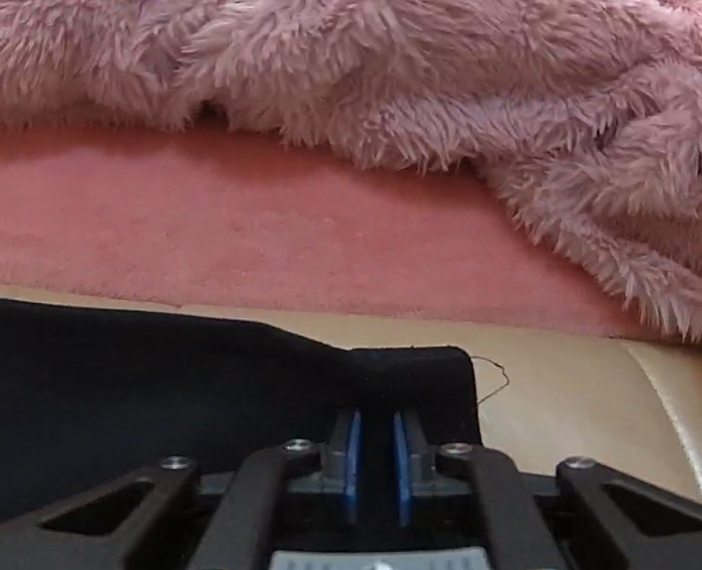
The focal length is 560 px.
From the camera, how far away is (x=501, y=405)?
7.77 inches

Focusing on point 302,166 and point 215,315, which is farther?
point 302,166

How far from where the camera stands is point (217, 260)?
218 millimetres

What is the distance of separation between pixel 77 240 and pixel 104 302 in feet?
0.112

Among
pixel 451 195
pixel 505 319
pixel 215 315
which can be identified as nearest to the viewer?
pixel 215 315

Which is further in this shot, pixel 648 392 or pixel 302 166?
pixel 302 166

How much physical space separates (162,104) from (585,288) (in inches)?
8.33

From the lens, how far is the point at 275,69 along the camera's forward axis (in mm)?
219

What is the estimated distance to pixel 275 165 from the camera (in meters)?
0.253

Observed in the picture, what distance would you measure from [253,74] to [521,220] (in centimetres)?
13.8

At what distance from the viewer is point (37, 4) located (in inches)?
7.73

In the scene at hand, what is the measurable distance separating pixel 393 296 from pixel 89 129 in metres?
0.163

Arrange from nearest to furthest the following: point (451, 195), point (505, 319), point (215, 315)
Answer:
point (215, 315)
point (505, 319)
point (451, 195)

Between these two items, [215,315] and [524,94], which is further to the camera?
[524,94]

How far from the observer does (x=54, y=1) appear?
19.8 cm

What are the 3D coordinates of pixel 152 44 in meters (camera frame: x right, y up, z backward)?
(-0.086, 0.102, -0.216)

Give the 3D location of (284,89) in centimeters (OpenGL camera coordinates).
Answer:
(-2.9, 8.3, -22.7)

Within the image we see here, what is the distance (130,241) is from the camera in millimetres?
215

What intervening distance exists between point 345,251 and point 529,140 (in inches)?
3.75

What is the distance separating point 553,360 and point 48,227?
0.215m

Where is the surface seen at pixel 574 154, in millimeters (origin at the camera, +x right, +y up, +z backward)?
(100, 59, -236)

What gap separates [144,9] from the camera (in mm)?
211

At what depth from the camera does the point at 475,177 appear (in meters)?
0.271
